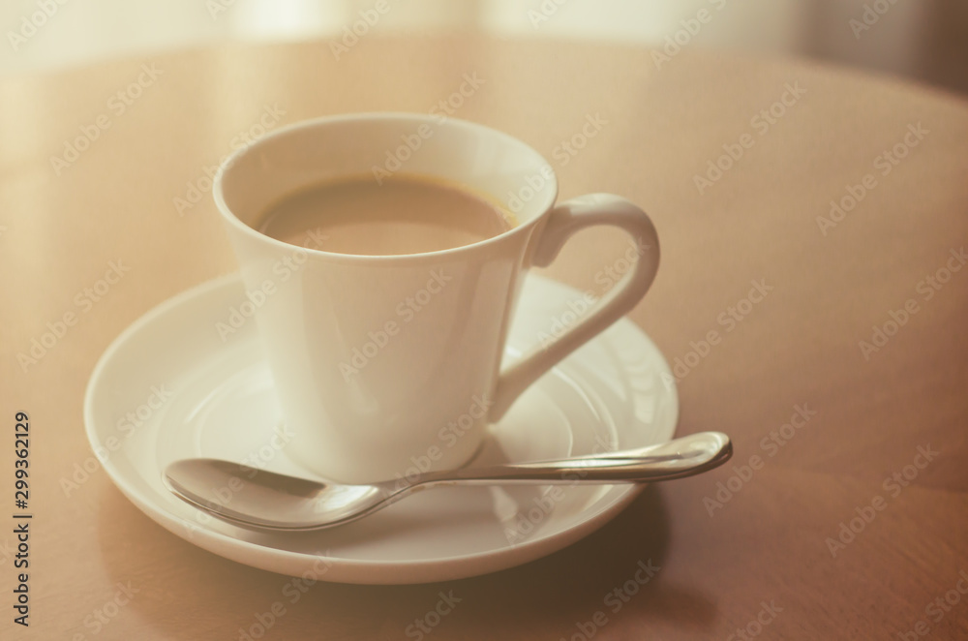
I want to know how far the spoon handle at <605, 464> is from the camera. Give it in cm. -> The depth is 33.9cm.
